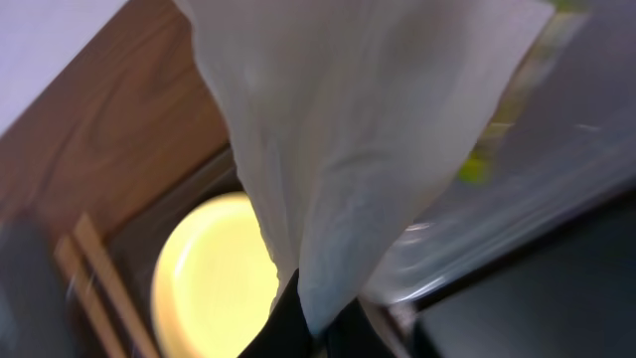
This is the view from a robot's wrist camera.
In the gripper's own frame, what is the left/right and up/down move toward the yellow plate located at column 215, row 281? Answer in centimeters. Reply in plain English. Move 9.5 cm left and 14.5 cm down.
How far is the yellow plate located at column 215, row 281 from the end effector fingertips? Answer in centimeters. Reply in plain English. Around 23.8 cm to the yellow plate.
